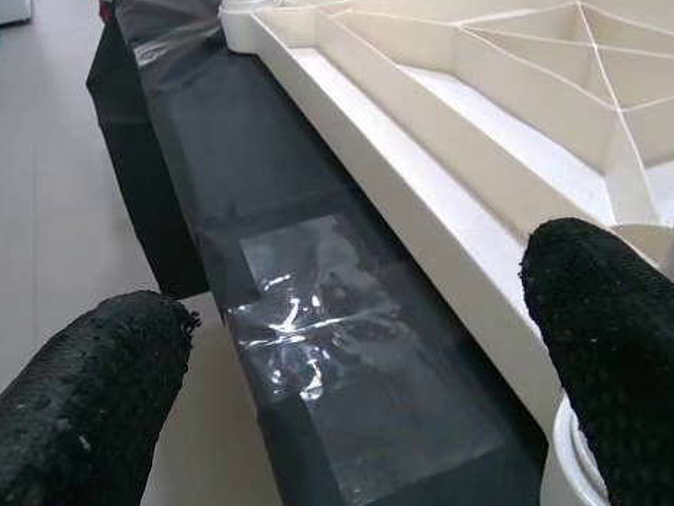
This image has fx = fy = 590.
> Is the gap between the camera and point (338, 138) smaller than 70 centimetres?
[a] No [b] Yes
b
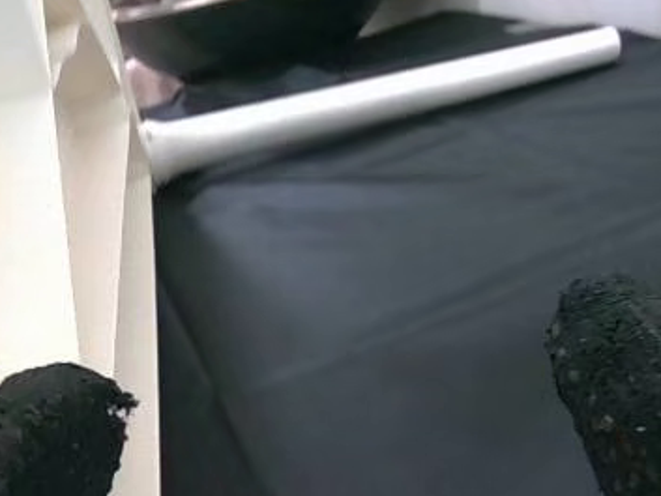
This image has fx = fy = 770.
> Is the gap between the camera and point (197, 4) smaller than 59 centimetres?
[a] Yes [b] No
b
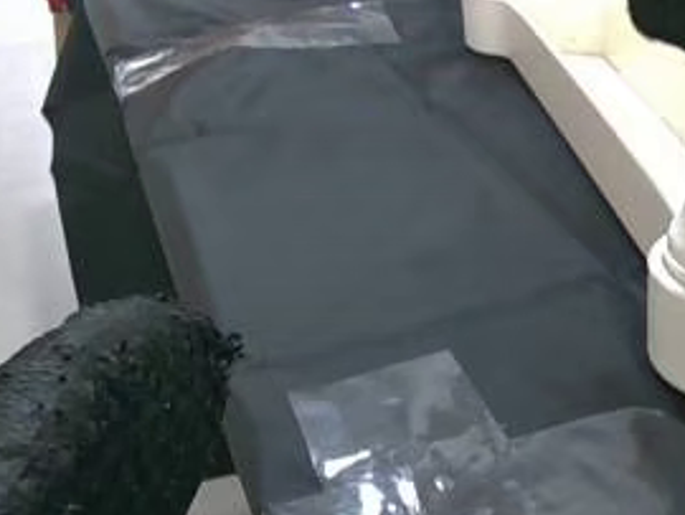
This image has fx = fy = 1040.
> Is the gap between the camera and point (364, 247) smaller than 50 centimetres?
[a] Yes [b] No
a
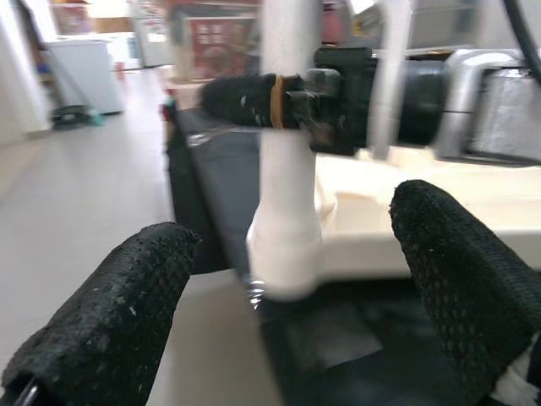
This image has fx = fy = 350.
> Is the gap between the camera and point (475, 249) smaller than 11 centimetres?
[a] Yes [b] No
a
